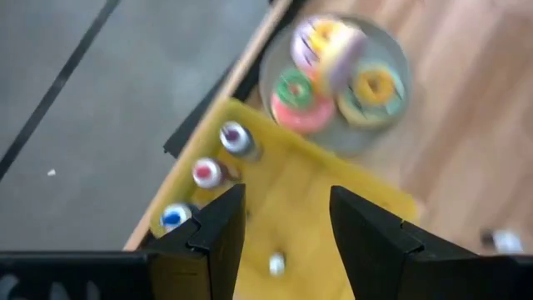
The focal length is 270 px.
Q: Could you tell me whether the white cap at (x=210, y=182) would fit into a gap 6 cm wide? (Y/N)
A: Y
Q: Let me know the depth of the white cap at (x=210, y=182). Answer in cm.
A: 28.2 cm
